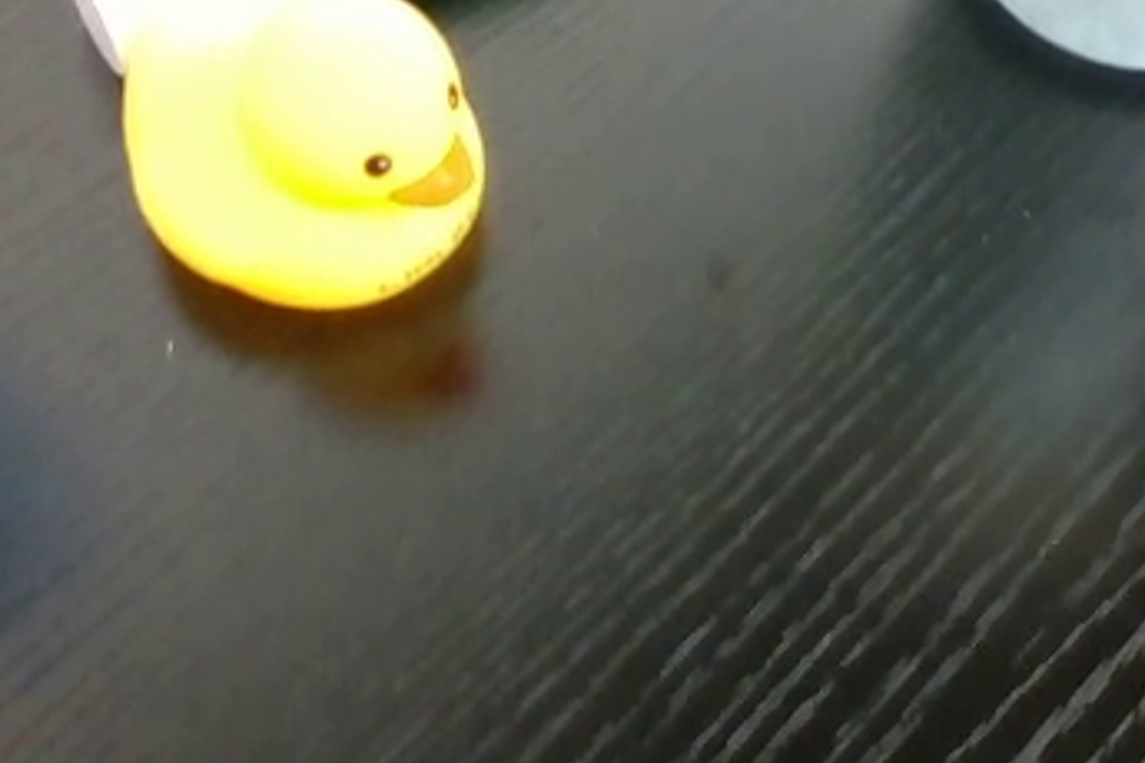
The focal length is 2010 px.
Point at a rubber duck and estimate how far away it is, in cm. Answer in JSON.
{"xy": [306, 157], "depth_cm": 25.5}
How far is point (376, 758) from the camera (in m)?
0.25
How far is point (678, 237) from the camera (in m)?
0.29
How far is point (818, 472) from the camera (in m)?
0.28
